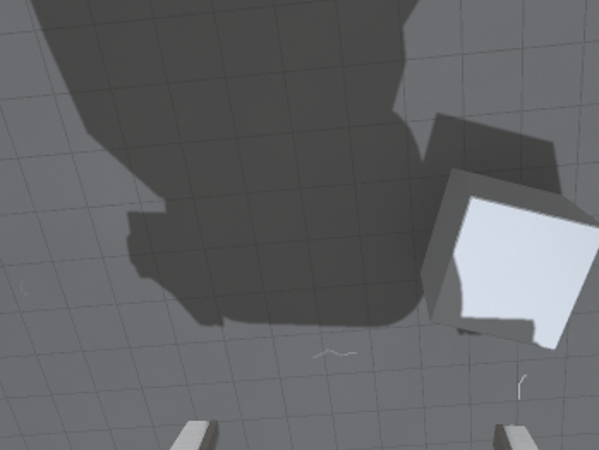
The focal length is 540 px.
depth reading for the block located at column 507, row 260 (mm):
106
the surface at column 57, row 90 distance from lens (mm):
139
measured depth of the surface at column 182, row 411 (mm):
162
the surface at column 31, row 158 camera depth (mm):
145
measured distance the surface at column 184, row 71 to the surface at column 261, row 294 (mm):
58
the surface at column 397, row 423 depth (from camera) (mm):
154
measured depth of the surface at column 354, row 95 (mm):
129
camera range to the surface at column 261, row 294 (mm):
148
